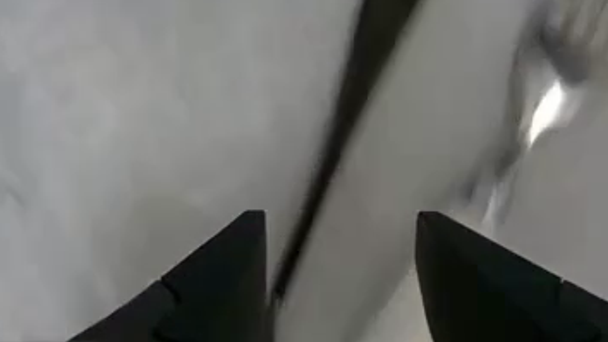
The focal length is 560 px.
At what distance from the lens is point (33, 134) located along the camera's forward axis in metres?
0.176

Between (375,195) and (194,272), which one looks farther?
(375,195)

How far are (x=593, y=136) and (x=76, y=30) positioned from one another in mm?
170

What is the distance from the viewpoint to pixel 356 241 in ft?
0.565

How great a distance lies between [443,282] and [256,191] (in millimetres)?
92

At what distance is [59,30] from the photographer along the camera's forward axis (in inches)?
7.03

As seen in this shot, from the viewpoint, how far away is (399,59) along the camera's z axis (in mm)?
177

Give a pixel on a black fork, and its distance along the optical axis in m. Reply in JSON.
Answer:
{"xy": [363, 48], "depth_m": 0.176}

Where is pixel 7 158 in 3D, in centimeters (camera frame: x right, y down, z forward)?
(-9.6, -0.4, 17.6)

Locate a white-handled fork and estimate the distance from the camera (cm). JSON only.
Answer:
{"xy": [588, 14], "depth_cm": 17.8}

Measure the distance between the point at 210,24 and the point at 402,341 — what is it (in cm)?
11.6

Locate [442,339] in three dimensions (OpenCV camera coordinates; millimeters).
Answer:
(23, 28, 94)

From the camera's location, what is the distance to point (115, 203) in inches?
6.89

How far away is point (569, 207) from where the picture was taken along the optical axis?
6.88 inches

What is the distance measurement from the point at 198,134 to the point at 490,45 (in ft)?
0.320

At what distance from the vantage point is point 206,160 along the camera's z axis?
0.176 metres

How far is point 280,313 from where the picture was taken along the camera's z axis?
17.1 centimetres

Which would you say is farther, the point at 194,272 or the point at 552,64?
the point at 552,64
